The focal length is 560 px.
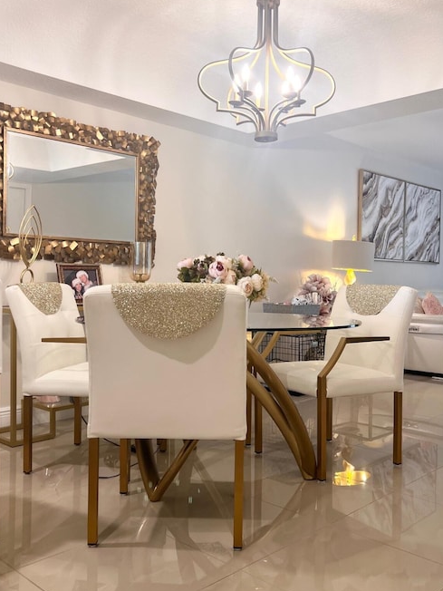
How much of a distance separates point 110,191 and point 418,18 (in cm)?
227

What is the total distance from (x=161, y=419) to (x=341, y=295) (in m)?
1.76

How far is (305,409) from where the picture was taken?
13.1 feet

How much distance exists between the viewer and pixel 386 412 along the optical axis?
3.92 meters

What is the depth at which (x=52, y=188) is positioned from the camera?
3.68 meters

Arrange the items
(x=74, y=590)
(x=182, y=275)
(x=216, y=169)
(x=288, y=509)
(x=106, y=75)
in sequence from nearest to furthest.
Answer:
(x=74, y=590) < (x=288, y=509) < (x=182, y=275) < (x=106, y=75) < (x=216, y=169)

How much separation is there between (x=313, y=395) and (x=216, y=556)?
100 centimetres

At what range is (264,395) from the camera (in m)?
2.62

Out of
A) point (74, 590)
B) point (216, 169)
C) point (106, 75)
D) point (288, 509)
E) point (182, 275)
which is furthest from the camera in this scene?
point (216, 169)

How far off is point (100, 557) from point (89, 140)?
9.24 ft

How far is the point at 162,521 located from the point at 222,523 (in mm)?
228

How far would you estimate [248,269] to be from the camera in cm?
268

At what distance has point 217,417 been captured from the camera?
1.89m

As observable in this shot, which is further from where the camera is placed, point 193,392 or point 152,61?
point 152,61

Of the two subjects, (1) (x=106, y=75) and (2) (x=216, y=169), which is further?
(2) (x=216, y=169)

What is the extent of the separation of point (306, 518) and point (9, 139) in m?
2.75

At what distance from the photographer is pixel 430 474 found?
8.82ft

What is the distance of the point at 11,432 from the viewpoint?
10.3ft

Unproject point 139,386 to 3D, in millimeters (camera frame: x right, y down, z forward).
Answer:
(-276, 305, 1877)

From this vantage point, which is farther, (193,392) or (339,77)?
(339,77)

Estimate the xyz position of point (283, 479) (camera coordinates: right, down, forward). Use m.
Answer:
(0.29, 0.86, 2.59)

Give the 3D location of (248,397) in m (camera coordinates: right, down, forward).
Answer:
(0.14, 0.54, 2.97)

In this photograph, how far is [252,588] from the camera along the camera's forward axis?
5.47 ft
